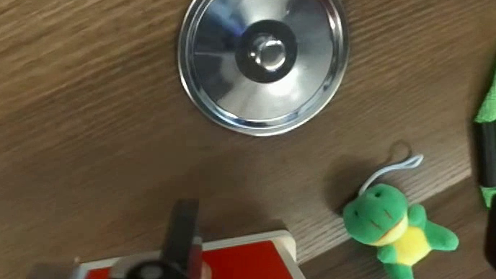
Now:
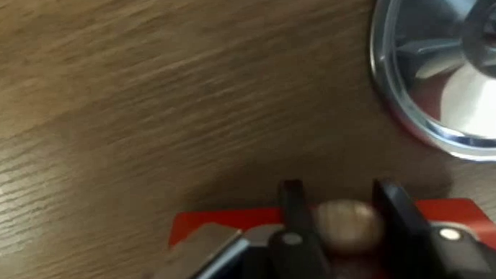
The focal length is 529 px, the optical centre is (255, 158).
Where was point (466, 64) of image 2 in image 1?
[241, 75]
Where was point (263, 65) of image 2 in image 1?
[110, 86]
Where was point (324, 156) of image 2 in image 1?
[162, 144]
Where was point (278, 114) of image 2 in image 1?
[126, 119]
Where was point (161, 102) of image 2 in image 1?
[41, 118]
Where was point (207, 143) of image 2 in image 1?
[79, 143]
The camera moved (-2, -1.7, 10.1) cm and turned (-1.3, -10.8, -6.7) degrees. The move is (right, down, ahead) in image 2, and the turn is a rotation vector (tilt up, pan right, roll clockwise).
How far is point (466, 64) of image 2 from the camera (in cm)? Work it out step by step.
Match in image 1: (241, 75)
Lens distortion: small
Without the rotation = (241, 75) rotated by (1.3, 10.8, 6.7) degrees = (352, 66)
Disparity in x = 352 - 466 = -114 px
Pixels from centre = 352 - 255 = 97 px
Depth = (focal length × move right - pixels from centre × move ahead) / disparity = (529 × (-2) - 97 × 10.1) / (-114) = (-1058 - 979.7) / (-114) = -2037.7 / (-114) = 17.9 cm
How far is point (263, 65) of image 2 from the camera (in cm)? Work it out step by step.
Match in image 1: (110, 86)
Lens distortion: small
Without the rotation = (110, 86) rotated by (1.3, 10.8, 6.7) degrees = (222, 66)
Disparity in x = 222 - 263 = -41 px
Pixels from centre = 222 - 255 = -33 px
Depth = (focal length × move right - pixels from centre × move ahead) / disparity = (529 × (-2) - (-33) × 10.1) / (-41) = (-1058 - (-333.3)) / (-41) = -724.7 / (-41) = 17.7 cm
